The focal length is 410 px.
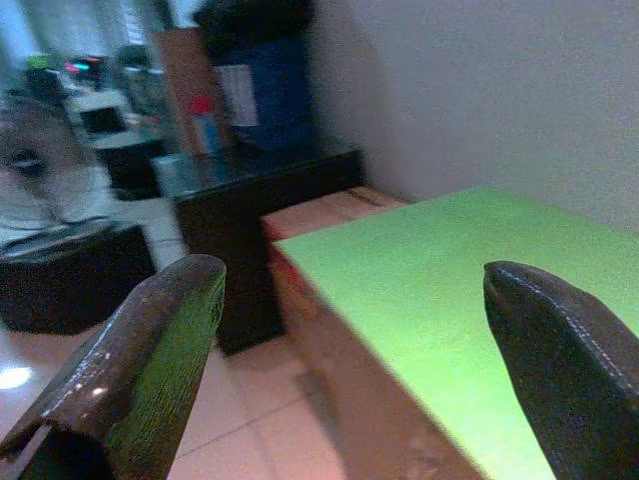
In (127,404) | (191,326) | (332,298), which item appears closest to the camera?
(127,404)

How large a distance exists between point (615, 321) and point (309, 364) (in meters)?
1.060

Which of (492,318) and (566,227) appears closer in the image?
(492,318)

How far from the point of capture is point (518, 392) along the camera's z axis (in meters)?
0.086

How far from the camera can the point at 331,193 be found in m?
1.092

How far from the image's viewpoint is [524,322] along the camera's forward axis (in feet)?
0.271

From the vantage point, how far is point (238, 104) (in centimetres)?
117.2

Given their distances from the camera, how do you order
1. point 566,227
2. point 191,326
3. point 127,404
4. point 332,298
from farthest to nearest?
point 566,227 → point 332,298 → point 191,326 → point 127,404

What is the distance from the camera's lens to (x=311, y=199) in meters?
1.068

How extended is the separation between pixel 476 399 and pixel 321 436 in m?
0.659

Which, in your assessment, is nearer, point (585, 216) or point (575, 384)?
point (575, 384)

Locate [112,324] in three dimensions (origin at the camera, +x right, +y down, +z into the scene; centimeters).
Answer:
(-3.5, 1.3, 6.6)

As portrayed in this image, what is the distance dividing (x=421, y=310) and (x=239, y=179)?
0.641 metres

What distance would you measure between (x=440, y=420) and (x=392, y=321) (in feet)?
0.442

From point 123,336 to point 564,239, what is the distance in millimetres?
660

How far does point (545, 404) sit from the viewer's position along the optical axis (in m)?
0.076

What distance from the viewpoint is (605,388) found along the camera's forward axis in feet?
0.201

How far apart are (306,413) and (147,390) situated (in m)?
1.003

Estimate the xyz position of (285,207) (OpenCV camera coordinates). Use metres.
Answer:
(-0.107, -0.097, 1.043)

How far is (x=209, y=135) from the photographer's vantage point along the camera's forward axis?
1.226 m

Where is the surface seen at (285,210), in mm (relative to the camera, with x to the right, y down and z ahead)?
(-105, -88, 1025)

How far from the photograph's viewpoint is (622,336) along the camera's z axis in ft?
0.213

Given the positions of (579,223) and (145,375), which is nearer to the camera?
(145,375)
